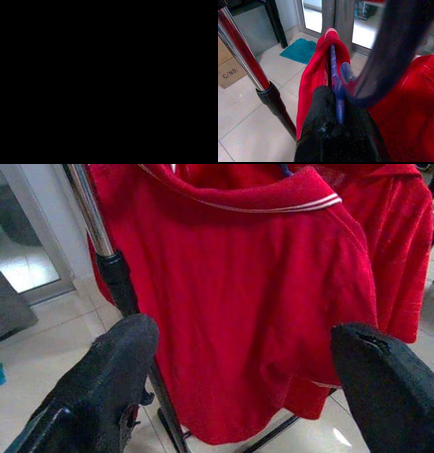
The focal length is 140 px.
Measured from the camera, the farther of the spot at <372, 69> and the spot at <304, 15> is the spot at <304, 15>.
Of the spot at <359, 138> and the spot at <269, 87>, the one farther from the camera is the spot at <269, 87>.
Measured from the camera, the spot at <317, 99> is 7.3cm away.
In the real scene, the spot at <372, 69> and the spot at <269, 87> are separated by 19.4cm, point to point.
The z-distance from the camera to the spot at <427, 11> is 5.8cm.
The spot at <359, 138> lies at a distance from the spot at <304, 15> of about 152.9cm.
